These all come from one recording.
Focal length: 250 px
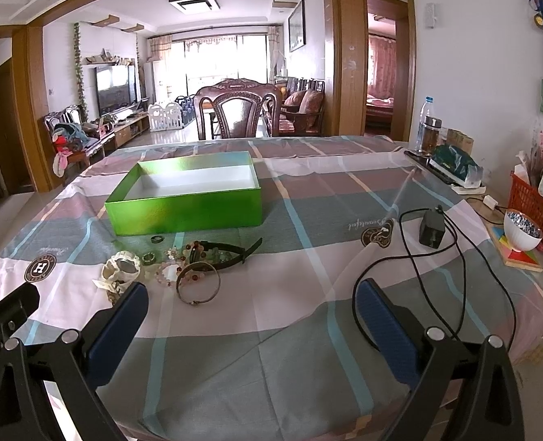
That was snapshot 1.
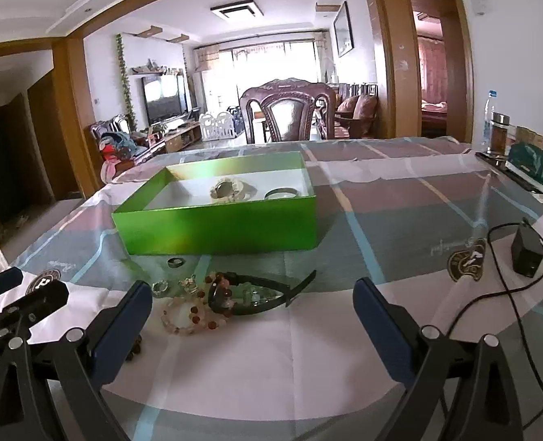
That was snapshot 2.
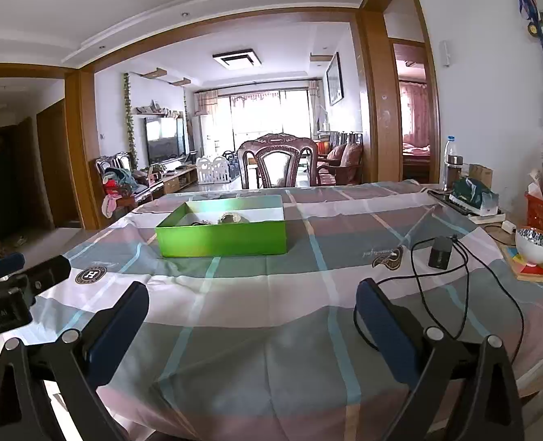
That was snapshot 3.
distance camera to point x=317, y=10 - 189 cm
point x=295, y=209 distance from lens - 77 cm
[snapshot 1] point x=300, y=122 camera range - 272 cm
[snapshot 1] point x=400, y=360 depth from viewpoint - 7 cm
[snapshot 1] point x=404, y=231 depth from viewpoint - 42 cm
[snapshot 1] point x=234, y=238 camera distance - 41 cm
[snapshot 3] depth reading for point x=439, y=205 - 67 cm
